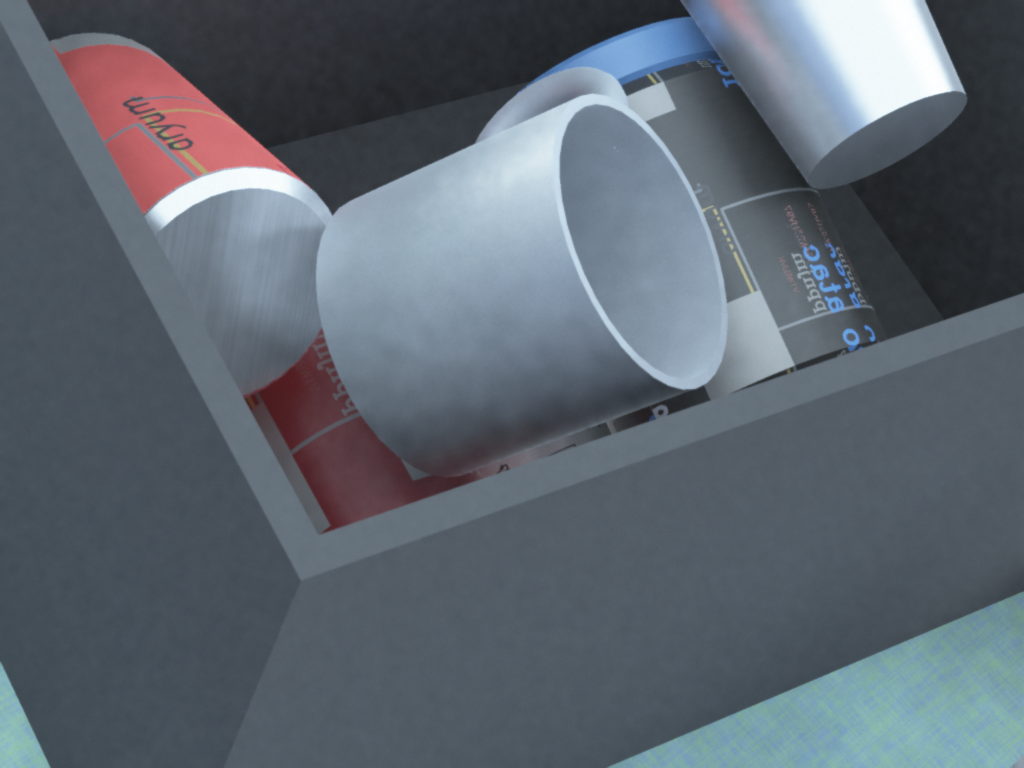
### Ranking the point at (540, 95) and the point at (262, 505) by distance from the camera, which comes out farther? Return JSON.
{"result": "point at (540, 95)"}

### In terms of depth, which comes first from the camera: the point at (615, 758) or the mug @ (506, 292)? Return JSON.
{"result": "mug @ (506, 292)"}

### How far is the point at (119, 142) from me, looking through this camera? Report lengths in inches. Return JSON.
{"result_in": 26.3}

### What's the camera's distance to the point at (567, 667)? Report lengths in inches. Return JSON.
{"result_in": 25.2}

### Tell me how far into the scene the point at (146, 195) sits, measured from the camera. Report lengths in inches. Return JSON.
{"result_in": 25.5}

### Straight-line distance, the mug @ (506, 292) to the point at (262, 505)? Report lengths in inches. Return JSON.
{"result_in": 5.4}

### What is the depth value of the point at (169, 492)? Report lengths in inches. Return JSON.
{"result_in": 21.7}

